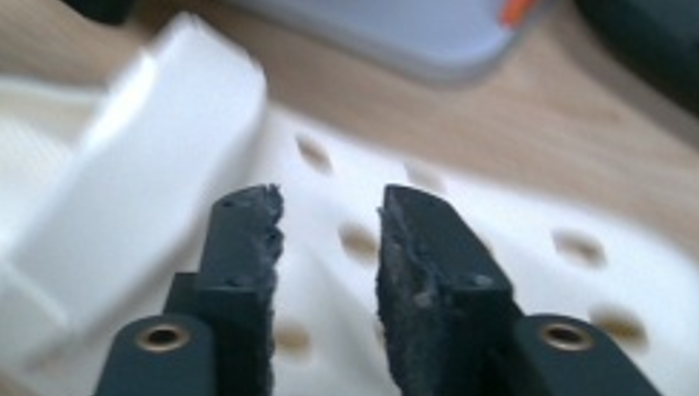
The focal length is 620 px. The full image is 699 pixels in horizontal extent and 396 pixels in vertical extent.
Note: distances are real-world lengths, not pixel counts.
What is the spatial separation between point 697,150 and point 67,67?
0.874ft

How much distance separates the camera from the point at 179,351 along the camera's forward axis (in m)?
0.07

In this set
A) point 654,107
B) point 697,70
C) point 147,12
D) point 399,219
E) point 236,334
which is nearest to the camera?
point 236,334

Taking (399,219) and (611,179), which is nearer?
(399,219)

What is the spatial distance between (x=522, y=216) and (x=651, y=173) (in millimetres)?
52

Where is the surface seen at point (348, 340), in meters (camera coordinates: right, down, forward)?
(-0.001, 0.040, 0.175)

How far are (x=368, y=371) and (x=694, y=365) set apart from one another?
0.287ft

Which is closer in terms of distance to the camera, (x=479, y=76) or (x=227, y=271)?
(x=227, y=271)

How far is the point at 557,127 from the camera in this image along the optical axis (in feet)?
0.79

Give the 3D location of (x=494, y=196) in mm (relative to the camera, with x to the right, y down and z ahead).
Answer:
(48, 0, 217)

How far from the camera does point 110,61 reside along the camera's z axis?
28.7cm

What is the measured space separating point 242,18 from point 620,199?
0.598 feet

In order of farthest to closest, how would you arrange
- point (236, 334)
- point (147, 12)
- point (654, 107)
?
1. point (147, 12)
2. point (654, 107)
3. point (236, 334)

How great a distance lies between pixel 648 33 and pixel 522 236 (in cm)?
9.3

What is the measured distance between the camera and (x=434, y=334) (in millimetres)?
77

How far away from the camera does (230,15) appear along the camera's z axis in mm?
298

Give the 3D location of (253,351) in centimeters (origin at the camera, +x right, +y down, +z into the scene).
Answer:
(-1.1, 1.8, 7.3)

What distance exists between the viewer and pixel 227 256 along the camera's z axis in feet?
0.26

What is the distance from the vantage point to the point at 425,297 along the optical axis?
7.9cm

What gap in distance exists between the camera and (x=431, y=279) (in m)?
0.08

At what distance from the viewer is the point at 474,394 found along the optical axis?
7.7 cm

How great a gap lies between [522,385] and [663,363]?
0.417 ft

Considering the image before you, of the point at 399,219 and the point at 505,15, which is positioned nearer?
the point at 399,219
